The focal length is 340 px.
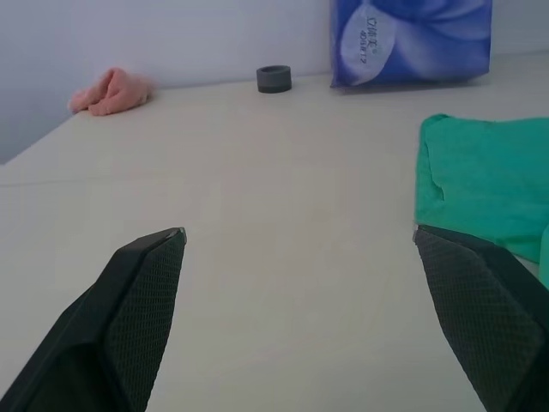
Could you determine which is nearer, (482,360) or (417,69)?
(482,360)

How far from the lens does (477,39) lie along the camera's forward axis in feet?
1.671

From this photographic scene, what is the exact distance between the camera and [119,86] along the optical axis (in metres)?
0.578

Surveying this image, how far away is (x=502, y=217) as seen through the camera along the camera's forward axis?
0.229 m

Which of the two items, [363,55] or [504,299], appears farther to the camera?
[363,55]

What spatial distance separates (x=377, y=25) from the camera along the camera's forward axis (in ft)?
1.671

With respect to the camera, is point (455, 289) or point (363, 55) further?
point (363, 55)

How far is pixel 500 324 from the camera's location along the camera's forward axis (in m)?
0.065

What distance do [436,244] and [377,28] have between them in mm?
518

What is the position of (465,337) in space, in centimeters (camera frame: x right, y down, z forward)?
(4.4, 3.0, 7.7)

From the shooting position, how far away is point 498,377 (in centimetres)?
6.6

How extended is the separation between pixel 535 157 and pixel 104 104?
61.4cm

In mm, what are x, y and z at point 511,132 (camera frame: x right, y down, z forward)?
(257, -81, 362)

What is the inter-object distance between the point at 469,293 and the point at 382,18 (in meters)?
0.543

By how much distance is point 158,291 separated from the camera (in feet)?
0.263

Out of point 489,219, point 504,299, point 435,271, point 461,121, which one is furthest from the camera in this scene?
point 461,121

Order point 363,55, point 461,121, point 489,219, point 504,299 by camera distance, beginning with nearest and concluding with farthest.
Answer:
point 504,299 → point 489,219 → point 461,121 → point 363,55

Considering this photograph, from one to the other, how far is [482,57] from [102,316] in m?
0.628

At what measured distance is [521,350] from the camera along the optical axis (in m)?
0.061

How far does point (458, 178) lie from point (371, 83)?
305mm

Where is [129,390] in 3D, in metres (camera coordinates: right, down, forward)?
(-0.028, 0.035, 0.064)

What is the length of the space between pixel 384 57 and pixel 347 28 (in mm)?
71

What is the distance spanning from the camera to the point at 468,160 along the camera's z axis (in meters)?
0.316
